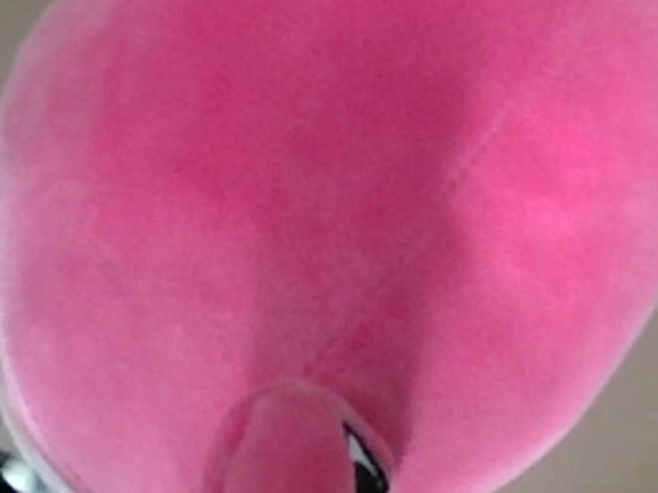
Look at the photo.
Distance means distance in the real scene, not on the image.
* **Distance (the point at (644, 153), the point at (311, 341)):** 7cm
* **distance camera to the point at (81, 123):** 19cm
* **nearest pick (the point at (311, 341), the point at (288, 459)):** the point at (288, 459)
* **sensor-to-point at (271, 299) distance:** 17cm
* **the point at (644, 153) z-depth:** 19cm
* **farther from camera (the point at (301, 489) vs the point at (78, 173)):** the point at (78, 173)
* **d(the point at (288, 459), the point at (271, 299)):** 3cm
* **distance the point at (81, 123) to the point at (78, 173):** 1cm
